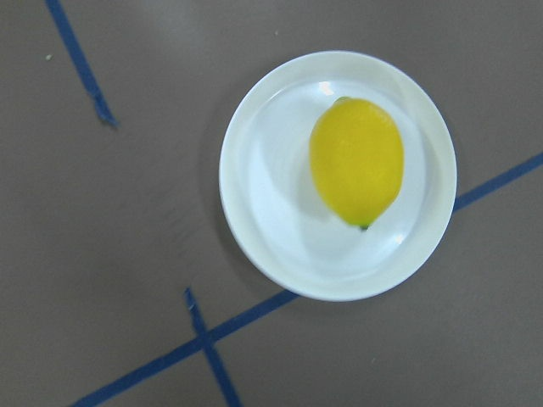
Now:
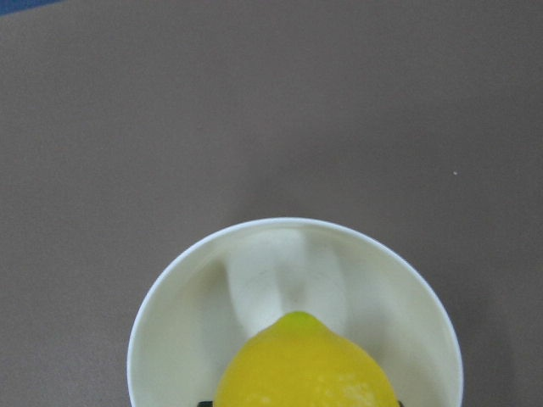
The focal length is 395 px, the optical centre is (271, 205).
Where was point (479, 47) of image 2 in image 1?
out of view
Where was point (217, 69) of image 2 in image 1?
out of view
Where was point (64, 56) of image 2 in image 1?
out of view
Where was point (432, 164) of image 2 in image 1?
out of view
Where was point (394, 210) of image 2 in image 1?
out of view
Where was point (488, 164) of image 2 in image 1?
out of view
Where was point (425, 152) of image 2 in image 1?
out of view
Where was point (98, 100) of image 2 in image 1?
out of view
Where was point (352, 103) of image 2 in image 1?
out of view
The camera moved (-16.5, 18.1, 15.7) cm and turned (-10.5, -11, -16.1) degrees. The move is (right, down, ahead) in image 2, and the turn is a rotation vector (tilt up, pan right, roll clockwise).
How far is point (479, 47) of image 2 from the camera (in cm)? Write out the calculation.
Match in image 1: out of view, so can't triangulate
Depth ≈ 16.7 cm
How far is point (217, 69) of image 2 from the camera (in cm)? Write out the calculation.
Match in image 1: out of view, so can't triangulate
Depth ≈ 17.5 cm
